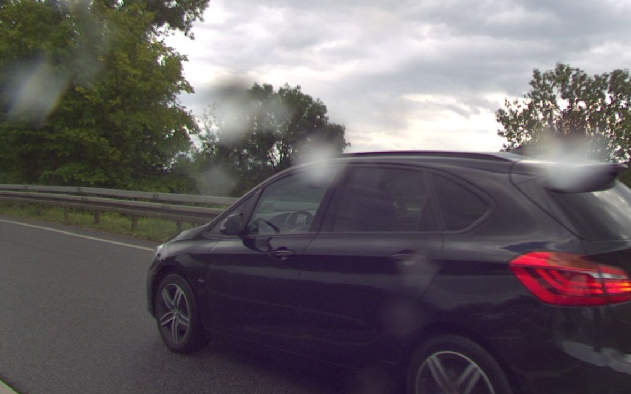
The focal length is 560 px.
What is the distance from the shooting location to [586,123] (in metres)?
23.0

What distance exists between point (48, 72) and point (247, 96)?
19.0 metres

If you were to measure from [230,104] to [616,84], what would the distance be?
1072 inches

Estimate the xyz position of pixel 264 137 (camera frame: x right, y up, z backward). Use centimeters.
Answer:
(-351, 413, -3974)

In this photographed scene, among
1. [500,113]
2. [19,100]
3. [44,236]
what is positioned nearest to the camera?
[44,236]

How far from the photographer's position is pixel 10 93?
81.3 ft

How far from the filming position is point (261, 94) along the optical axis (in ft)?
135

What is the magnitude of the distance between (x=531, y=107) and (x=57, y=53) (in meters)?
21.6

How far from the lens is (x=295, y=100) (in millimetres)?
40078

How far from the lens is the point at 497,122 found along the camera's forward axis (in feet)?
95.5

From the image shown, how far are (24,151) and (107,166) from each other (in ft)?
11.1

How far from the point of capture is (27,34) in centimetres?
2524

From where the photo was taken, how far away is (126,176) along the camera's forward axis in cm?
2504

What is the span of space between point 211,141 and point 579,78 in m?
31.3

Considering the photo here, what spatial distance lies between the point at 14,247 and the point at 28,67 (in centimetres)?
1684

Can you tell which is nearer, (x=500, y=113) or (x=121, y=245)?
(x=121, y=245)

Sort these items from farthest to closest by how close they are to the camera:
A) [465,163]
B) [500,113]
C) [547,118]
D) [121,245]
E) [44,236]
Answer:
[547,118] > [500,113] > [44,236] > [121,245] > [465,163]

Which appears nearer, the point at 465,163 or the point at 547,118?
the point at 465,163

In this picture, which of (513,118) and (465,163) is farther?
(513,118)

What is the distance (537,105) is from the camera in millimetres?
27096

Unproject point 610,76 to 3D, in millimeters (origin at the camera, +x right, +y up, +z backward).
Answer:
(14268, 5667, -25473)

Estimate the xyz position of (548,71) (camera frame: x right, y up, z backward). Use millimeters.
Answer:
(11934, 6284, -27279)

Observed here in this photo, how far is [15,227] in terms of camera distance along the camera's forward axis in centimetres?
1468
